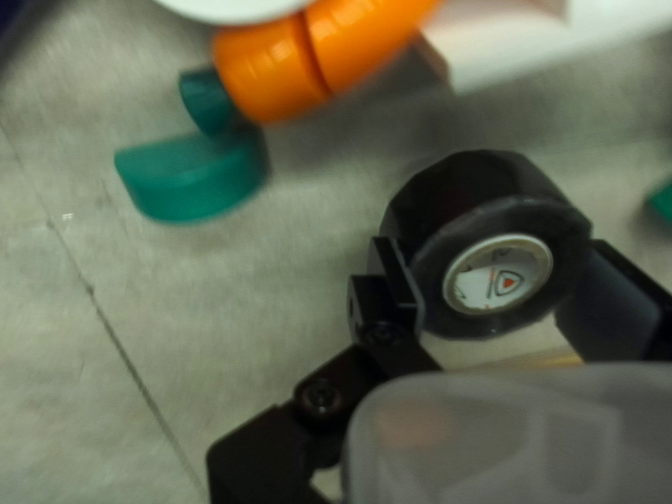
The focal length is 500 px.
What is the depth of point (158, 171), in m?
0.161
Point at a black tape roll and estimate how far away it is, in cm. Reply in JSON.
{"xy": [444, 201], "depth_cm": 13.6}
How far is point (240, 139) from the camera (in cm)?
16.4
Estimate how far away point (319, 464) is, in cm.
10.3
